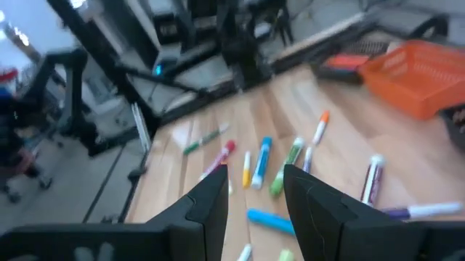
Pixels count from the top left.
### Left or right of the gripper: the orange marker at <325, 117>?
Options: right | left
right

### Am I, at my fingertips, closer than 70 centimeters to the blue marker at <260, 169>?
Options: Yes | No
Yes

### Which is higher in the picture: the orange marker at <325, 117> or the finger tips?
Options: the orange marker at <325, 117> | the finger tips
the orange marker at <325, 117>

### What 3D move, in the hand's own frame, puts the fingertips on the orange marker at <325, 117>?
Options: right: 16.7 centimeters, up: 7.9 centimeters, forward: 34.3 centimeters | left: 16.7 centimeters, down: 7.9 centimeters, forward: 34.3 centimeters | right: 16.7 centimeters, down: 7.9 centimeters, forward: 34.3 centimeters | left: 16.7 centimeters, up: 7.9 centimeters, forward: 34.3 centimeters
right: 16.7 centimeters, down: 7.9 centimeters, forward: 34.3 centimeters

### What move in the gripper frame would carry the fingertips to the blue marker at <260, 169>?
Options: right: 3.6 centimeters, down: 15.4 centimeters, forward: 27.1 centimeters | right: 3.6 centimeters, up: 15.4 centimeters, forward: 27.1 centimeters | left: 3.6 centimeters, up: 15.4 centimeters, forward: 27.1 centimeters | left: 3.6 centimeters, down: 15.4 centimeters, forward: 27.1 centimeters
right: 3.6 centimeters, down: 15.4 centimeters, forward: 27.1 centimeters

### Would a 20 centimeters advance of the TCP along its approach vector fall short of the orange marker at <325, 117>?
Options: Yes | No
Yes

